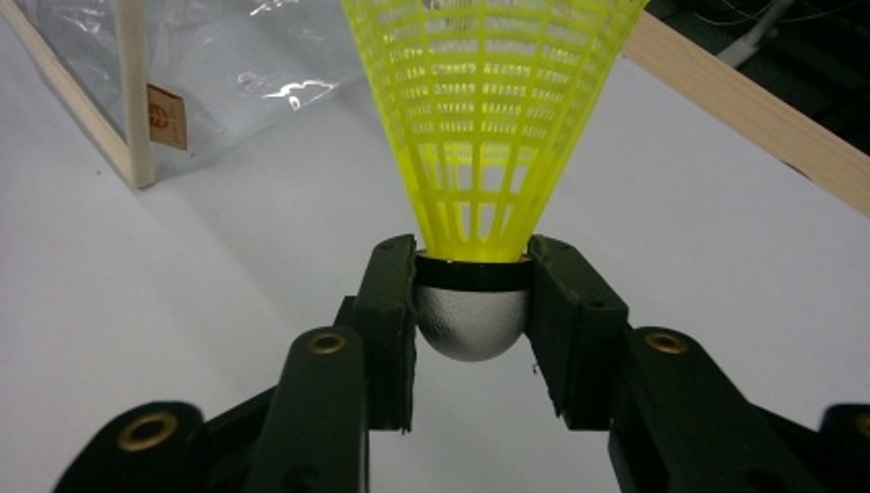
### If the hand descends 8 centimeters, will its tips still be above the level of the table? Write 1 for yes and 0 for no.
1

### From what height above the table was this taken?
It's 21.5 centimeters up.

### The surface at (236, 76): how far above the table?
It's 0.0 centimeters up.

